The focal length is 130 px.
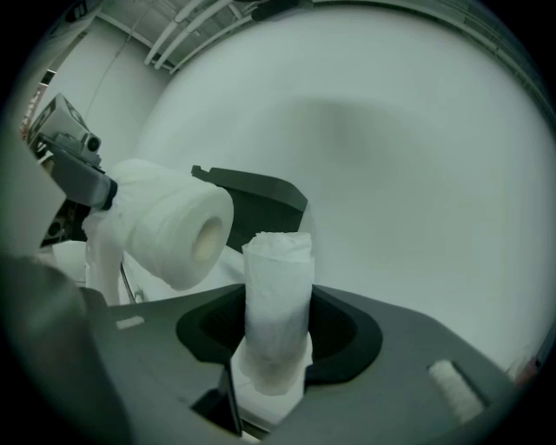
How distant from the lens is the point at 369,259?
0.158 meters

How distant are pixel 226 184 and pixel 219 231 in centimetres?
5.6

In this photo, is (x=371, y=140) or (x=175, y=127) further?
(x=175, y=127)

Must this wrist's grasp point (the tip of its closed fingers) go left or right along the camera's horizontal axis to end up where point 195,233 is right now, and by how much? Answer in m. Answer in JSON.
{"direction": "left", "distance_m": 0.045}

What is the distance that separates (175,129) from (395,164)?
76.5 centimetres

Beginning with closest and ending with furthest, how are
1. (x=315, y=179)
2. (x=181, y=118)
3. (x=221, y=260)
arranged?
(x=315, y=179) < (x=221, y=260) < (x=181, y=118)

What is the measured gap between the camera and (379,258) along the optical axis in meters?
0.153

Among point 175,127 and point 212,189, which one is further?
point 175,127

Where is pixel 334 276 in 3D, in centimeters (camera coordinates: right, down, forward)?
(8.0, 8.3, 17.4)

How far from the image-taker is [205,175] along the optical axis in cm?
15.2

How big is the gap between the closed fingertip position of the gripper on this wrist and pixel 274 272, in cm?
3.9

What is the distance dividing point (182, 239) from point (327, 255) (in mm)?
175

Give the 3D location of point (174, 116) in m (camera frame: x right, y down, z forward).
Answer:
(-0.572, -0.567, 0.481)

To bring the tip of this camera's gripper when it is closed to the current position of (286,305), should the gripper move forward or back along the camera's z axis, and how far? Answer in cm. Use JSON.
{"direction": "back", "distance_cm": 3.3}

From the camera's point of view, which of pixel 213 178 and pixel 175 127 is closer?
pixel 213 178

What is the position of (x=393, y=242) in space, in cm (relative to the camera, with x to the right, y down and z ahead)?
(15.9, 3.2, 14.7)

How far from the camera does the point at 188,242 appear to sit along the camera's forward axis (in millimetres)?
69

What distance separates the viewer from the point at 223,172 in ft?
0.452

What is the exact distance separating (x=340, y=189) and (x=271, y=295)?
0.168 metres

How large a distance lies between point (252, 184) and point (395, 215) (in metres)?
0.193

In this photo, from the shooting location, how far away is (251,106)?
0.260m

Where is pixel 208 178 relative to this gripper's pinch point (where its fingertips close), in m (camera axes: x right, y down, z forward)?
(-0.081, -0.105, 0.041)

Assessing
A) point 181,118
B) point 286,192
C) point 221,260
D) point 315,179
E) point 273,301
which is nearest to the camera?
point 273,301

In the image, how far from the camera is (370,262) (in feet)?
0.515

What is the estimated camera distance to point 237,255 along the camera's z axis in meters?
0.233

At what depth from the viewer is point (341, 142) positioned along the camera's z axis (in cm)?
18.1
